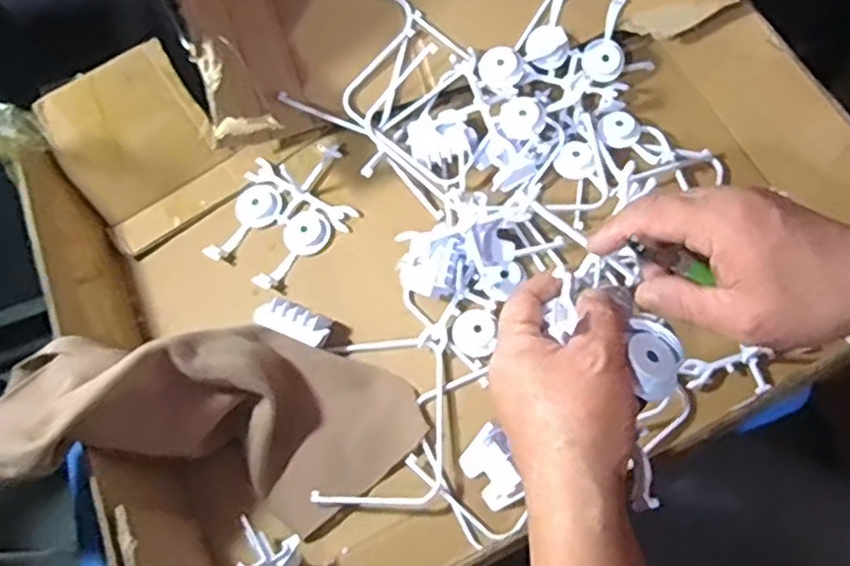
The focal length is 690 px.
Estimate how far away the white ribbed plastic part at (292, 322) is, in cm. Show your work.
Endpoints: (258, 306), (330, 335)
Actual size ≈ 6.6 cm
Size in the image = sqrt((330 - 258)^2 + (335 - 306)^2) = 78 px
Distance = focal length * actual size / size in the image = 690 * 6.6 / 78 = 58.4 cm
